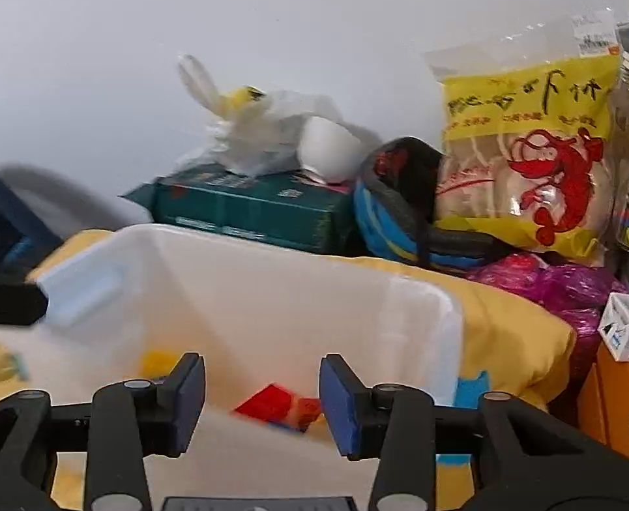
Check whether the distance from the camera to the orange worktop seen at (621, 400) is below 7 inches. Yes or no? no
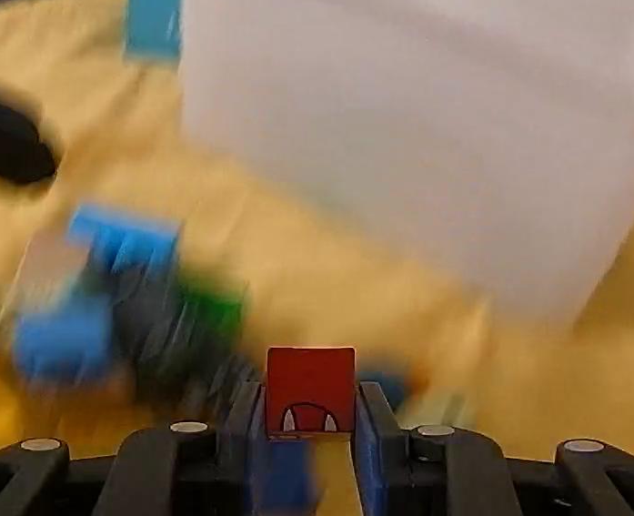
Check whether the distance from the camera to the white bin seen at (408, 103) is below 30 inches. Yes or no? yes
